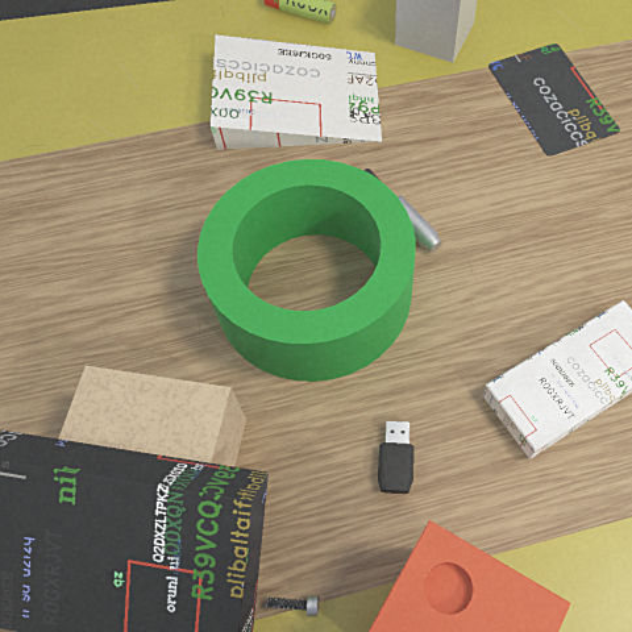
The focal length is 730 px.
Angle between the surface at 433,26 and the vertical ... 0 deg
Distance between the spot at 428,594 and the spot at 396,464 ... 8.5 cm
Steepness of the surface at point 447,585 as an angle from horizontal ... 0 deg
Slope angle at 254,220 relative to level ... 90 deg
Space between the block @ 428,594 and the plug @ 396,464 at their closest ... 2.6 cm
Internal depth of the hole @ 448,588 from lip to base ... 0.5 cm
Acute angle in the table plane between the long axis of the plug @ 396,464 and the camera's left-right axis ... 85 deg
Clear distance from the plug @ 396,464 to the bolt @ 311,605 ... 5.6 cm
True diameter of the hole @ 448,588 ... 1.9 cm
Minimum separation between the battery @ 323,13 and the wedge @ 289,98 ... 2.6 cm
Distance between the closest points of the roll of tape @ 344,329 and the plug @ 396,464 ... 3.4 cm
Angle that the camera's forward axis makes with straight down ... 28 deg
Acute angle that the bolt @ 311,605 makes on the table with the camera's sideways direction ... 6 deg
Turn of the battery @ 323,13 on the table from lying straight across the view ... 24 deg
